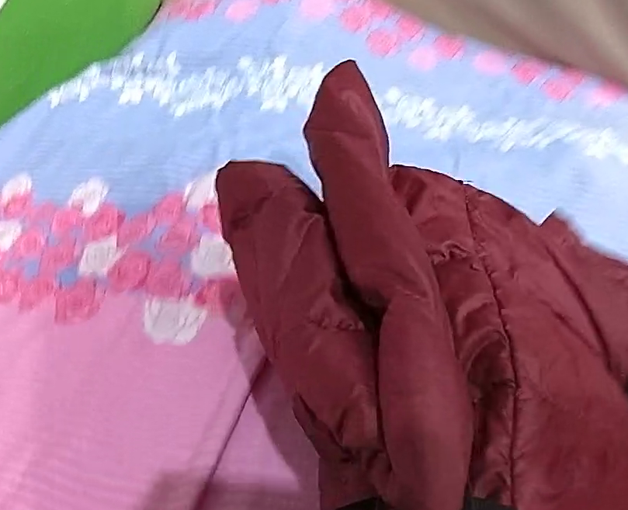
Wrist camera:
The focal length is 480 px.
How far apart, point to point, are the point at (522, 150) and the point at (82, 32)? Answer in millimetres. 485 mm
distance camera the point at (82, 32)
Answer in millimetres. 459 mm
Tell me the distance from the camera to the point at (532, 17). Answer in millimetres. 435 mm
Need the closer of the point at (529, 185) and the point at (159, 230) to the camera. The point at (159, 230)
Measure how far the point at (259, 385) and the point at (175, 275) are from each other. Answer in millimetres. 97 mm
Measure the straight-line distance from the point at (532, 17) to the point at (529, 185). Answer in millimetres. 223 mm
